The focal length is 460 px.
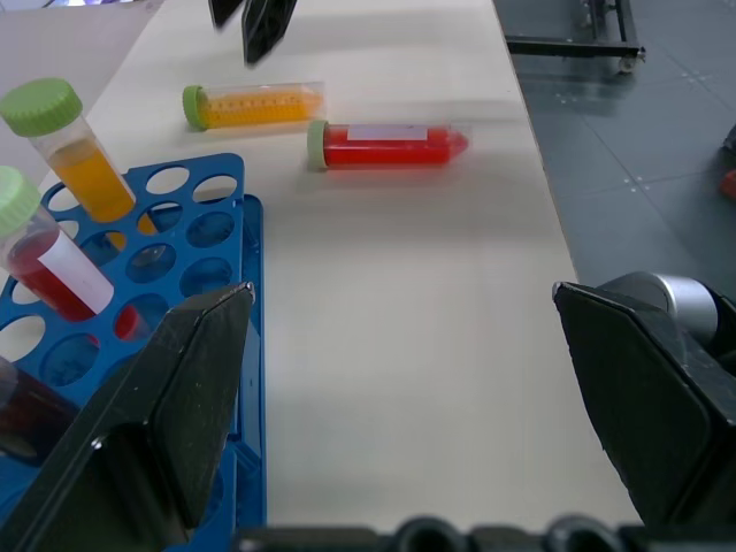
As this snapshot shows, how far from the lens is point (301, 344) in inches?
9.84

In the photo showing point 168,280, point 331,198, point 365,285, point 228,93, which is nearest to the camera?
point 168,280

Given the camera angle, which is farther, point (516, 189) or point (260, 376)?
point (516, 189)

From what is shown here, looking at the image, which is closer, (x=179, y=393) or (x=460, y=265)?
(x=179, y=393)

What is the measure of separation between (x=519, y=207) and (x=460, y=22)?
271 millimetres

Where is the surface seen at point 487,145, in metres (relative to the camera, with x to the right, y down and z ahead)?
(0.089, -0.098, 0.339)

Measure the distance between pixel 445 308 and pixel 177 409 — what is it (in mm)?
203

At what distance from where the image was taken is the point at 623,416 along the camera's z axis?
7.6cm

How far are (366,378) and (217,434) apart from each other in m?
0.16

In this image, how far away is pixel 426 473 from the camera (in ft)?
0.66

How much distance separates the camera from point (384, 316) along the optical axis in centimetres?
25.5

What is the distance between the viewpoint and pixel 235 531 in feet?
0.52

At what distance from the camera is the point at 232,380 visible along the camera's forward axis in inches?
3.39

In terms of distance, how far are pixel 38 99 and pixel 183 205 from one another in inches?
3.27

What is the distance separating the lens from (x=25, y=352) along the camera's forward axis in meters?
0.23

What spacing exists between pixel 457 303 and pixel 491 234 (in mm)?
58

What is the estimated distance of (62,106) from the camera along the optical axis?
21.6cm

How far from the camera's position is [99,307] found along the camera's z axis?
0.22 meters

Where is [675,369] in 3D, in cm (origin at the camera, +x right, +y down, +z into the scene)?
(4.4, 1.3, 6.5)

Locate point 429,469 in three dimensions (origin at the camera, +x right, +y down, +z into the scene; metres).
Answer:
(0.028, 0.087, 0.203)

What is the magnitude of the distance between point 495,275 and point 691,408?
20.7cm

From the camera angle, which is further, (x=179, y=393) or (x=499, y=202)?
(x=499, y=202)

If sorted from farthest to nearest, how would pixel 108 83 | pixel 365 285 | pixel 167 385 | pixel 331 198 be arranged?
1. pixel 108 83
2. pixel 331 198
3. pixel 365 285
4. pixel 167 385
